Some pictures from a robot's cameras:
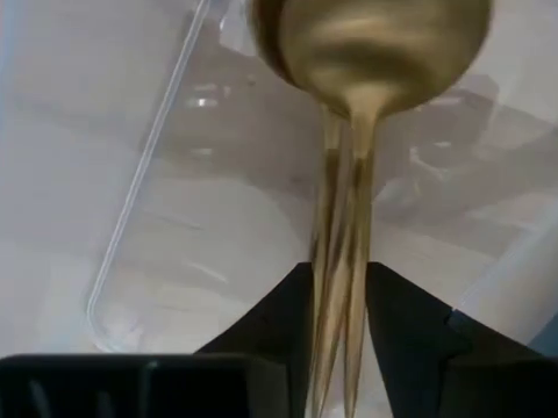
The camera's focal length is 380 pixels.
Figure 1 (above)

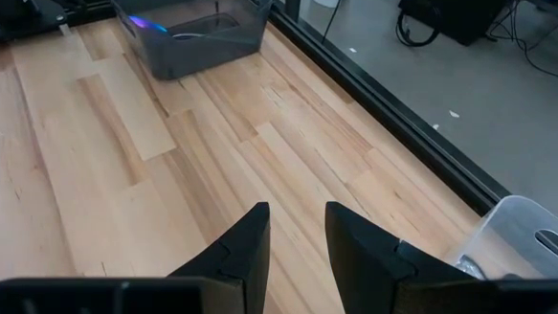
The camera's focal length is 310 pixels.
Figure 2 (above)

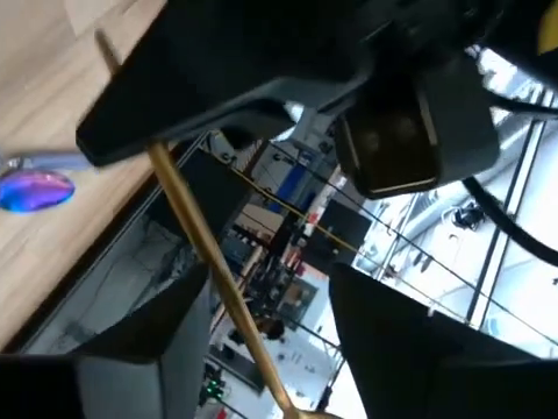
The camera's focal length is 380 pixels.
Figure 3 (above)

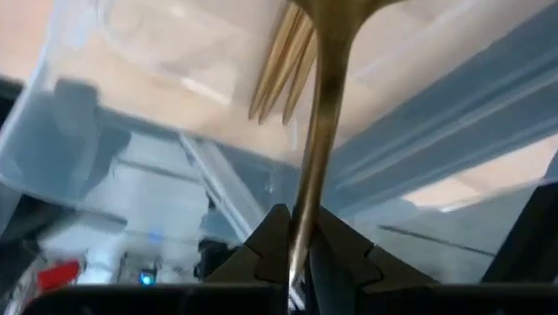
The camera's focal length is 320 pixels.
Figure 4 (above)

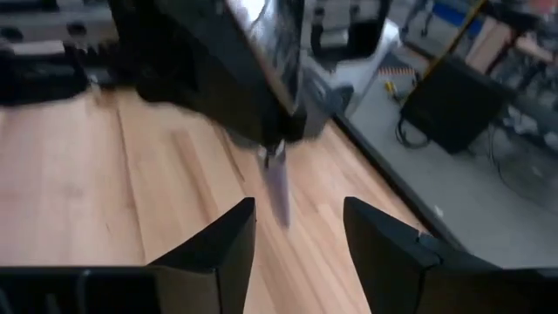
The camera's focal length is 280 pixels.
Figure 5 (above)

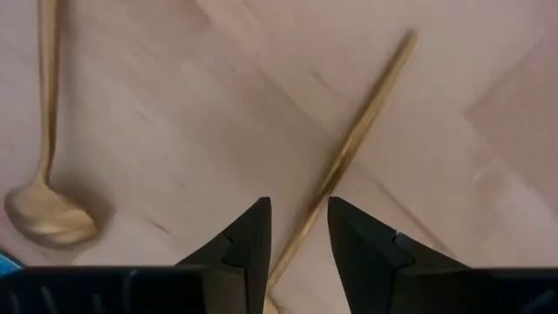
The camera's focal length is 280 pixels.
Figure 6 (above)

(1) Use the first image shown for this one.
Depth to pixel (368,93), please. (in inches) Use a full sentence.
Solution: The depth of pixel (368,93) is 3.3 inches.
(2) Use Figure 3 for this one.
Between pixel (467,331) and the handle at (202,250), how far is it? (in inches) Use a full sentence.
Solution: The handle at (202,250) and pixel (467,331) sit about 2.8 inches from each other.
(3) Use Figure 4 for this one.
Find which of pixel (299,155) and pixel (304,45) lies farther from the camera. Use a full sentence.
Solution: Given pixel (299,155) and pixel (304,45), the farther one from the lens is pixel (299,155).
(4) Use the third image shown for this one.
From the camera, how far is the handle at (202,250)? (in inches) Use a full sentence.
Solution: The distance between the camera and the handle at (202,250) comes out to 4.4 inches.
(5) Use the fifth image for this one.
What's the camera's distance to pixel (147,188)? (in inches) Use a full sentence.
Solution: Pixel (147,188) has a depth from the camera of 14.2 inches.
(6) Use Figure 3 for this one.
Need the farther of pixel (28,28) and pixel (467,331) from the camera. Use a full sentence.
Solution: Of pixel (28,28) and pixel (467,331), the one sitting further away is pixel (28,28).
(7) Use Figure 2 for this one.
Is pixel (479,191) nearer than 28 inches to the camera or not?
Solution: Yes.
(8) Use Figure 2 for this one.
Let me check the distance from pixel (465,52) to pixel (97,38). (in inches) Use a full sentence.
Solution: The direct distance between pixel (465,52) and pixel (97,38) works out to 88.7 inches.
